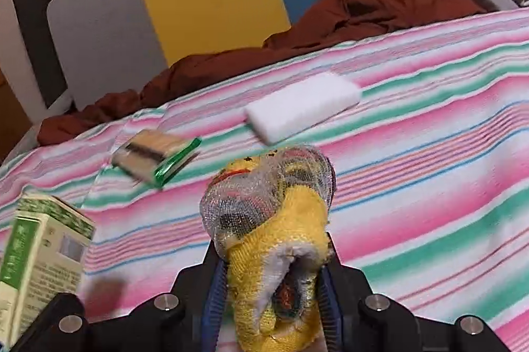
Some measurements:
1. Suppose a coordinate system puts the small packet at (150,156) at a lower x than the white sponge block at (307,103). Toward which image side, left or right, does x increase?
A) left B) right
B)
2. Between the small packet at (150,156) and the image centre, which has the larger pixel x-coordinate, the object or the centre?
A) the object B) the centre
B)
